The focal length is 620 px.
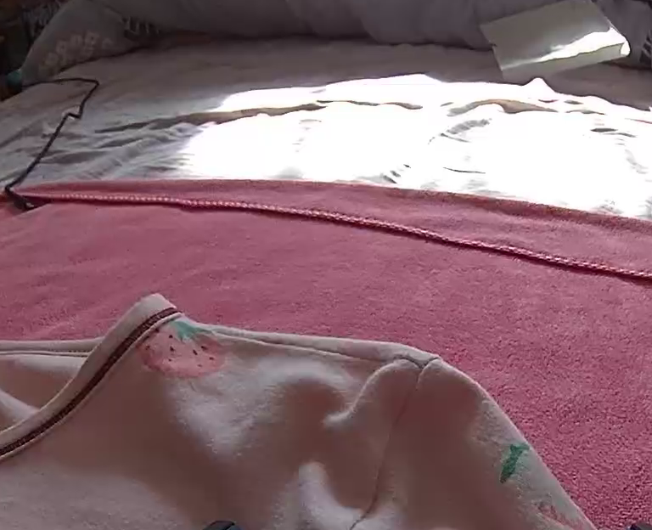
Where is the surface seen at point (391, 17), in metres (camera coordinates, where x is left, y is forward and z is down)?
(-0.074, 0.793, -0.329)

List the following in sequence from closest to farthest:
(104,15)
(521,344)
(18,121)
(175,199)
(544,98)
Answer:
(521,344)
(175,199)
(544,98)
(18,121)
(104,15)

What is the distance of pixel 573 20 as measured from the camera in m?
0.64

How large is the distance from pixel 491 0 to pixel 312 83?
0.28 metres

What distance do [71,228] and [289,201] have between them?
0.427 ft

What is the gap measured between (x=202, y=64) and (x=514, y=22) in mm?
393

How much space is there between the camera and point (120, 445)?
174 mm

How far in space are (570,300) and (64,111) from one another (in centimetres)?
61.9

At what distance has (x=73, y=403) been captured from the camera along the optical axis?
0.19 meters

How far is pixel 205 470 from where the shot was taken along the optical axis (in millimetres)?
162

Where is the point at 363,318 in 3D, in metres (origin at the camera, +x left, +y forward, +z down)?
(-0.014, 0.243, 0.021)

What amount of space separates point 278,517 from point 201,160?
0.34 meters

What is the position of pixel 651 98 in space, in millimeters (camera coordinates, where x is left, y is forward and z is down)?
(-315, 567, -181)

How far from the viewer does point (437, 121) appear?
0.48 meters

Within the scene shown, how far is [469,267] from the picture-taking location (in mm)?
272

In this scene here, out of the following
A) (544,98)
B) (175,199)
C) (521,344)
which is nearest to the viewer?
(521,344)

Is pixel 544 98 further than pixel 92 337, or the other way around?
pixel 544 98

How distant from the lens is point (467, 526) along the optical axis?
0.14m

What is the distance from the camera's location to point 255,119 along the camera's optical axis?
20.79 inches

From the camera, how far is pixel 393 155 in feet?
1.37

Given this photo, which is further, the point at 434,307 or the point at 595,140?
the point at 595,140

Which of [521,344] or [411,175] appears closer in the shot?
[521,344]

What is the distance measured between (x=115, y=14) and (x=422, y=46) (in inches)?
20.63
